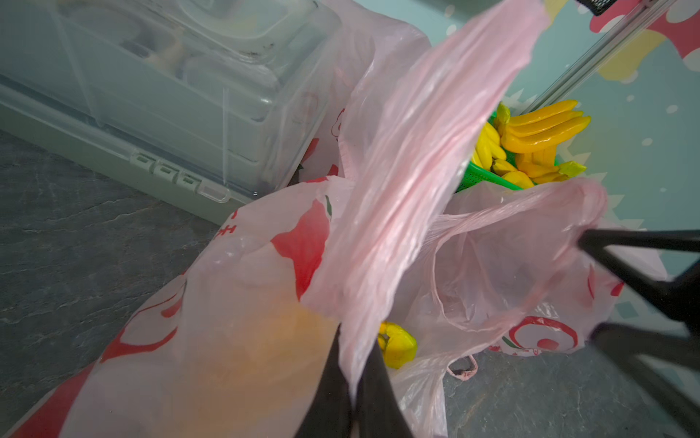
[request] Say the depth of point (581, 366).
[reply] Its depth is about 455 millimetres.
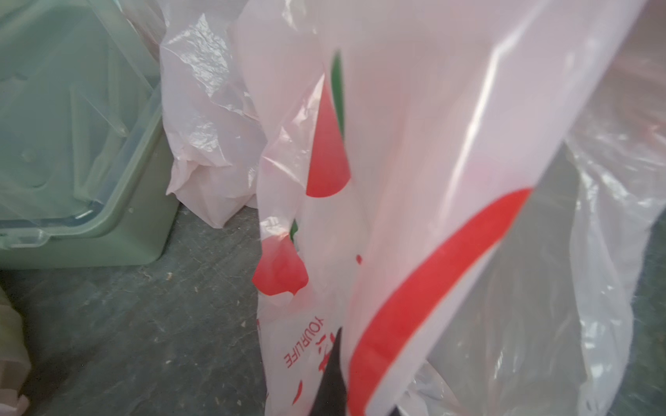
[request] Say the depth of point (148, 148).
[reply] Its depth is about 302 millimetres.
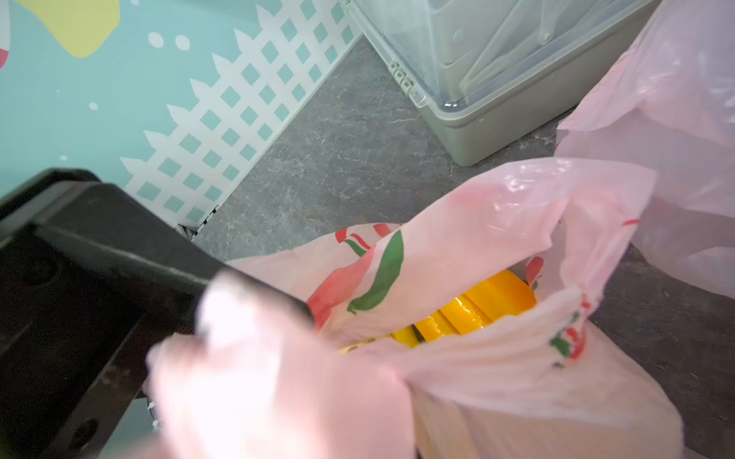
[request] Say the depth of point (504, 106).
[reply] Its depth is about 290 millimetres.
